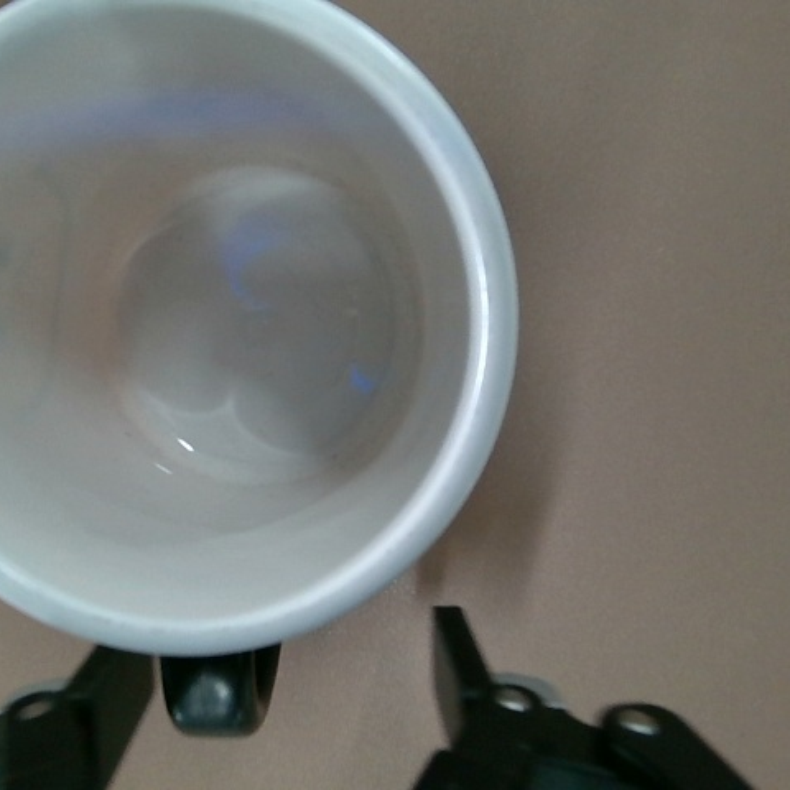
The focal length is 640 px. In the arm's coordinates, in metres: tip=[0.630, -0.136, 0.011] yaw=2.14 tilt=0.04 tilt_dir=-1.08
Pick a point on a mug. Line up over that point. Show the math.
Mug: at (175, 313)
Going straight down, the gripper lands at: (292, 629)
Offset right in the image ≈ -0.032 m
Offset up in the image ≈ 0.081 m
Image right, in the arm's axes = (cos(yaw), sin(yaw)) = (cos(2.14), sin(2.14)) = (-0.539, 0.842)
Image up, in the arm's axes = (-sin(yaw), cos(yaw)) = (-0.842, -0.539)
Move = offset right × image right + offset up × image up = -0.032 × (-0.539, 0.842) + 0.081 × (-0.842, -0.539) = (-0.051, -0.071) m
Goal = tip + move = (0.630, -0.136) + (-0.051, -0.071) = (0.579, -0.207) m
Length of the move = √((-0.051)² + (-0.071)²) = 0.087 m
Lined up before the move (within 0.02 m)? 0.087 ≥ 0.02, so no
